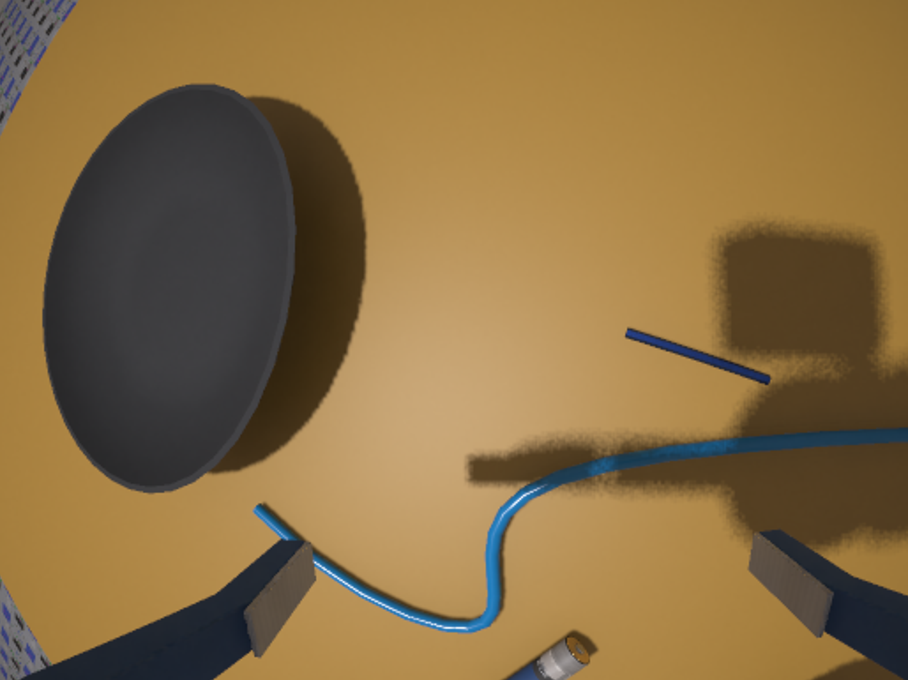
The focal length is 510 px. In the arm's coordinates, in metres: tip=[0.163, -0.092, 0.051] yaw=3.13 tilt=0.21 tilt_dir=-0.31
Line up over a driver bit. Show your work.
Driver bit: at (698, 355)
Spot straight below the gripper: (562, 492)
Error right in the picture ≈ 0.048 m
Error up in the picture ≈ 0.050 m
Picture right, in the arm's axes = (cos(yaw), sin(yaw)) = (cos(3.13), sin(3.13)) = (-1.000, 0.012)
Picture up, in the arm's axes = (-sin(yaw), cos(yaw)) = (-0.012, -1.000)
Move = error right × picture right + error up × picture up = 0.048 × (-1.000, 0.012) + 0.050 × (-0.012, -1.000) = (-0.049, -0.049) m
Target = tip + move = (0.163, -0.092) + (-0.049, -0.049) = (0.114, -0.141) m
Length of the move = √((-0.049)² + (-0.049)²) = 0.069 m
Already lined up (within 0.02 m)? 0.069 ≥ 0.02, so no
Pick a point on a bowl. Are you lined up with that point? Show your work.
Bowl: at (170, 287)
Spot straight below the gripper: (562, 492)
Error right in the picture ≈ -0.189 m
Error up in the picture ≈ 0.088 m
Picture right, in the arm's axes = (cos(yaw), sin(yaw)) = (cos(3.13), sin(3.13)) = (-1.000, 0.012)
Picture up, in the arm's axes = (-sin(yaw), cos(yaw)) = (-0.012, -1.000)
Move = error right × picture right + error up × picture up = -0.189 × (-1.000, 0.012) + 0.088 × (-0.012, -1.000) = (0.188, -0.090) m
Target = tip + move = (0.163, -0.092) + (0.188, -0.090) = (0.351, -0.182) m
Length of the move = √(0.188² + (-0.090)²) = 0.208 m
Lined up (within 0.02 m)? 0.208 ≥ 0.02, so no
